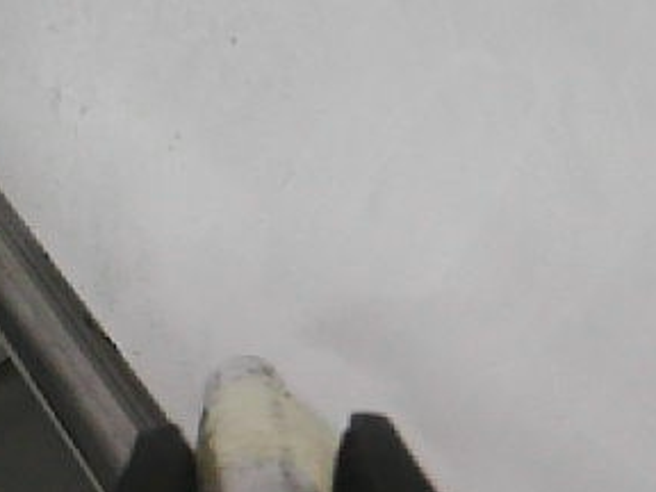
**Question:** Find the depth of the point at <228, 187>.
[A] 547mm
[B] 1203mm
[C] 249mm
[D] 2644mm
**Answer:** C

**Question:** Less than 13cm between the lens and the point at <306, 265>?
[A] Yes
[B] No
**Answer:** B

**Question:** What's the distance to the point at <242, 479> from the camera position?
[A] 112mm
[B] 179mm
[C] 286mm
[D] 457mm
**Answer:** A

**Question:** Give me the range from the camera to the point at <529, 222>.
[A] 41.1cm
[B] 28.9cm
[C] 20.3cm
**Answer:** C

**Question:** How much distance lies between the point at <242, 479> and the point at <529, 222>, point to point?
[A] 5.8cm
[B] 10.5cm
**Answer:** B

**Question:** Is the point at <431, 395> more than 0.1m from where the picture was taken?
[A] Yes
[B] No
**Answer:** A

